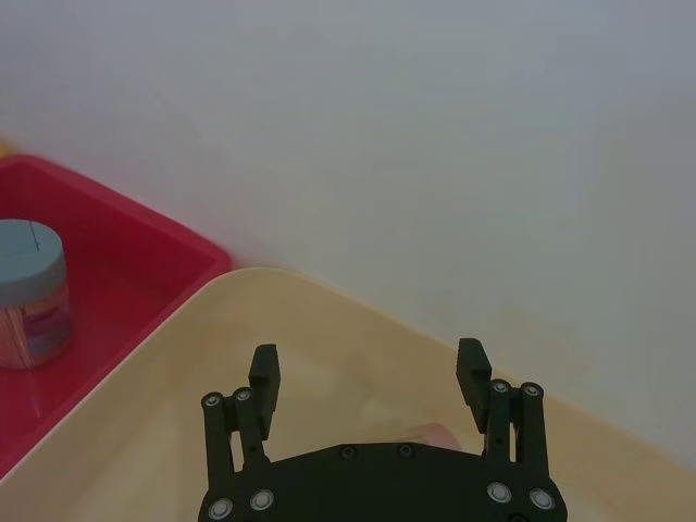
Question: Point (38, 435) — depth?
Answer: The camera is 17.1 centimetres from point (38, 435).

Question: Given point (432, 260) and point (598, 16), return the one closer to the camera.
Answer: Should be point (598, 16).

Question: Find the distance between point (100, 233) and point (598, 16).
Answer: It's about 31.3 centimetres.

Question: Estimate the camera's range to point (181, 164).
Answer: 28.2 centimetres, roughly.

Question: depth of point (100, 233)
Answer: The depth is 29.6 centimetres.

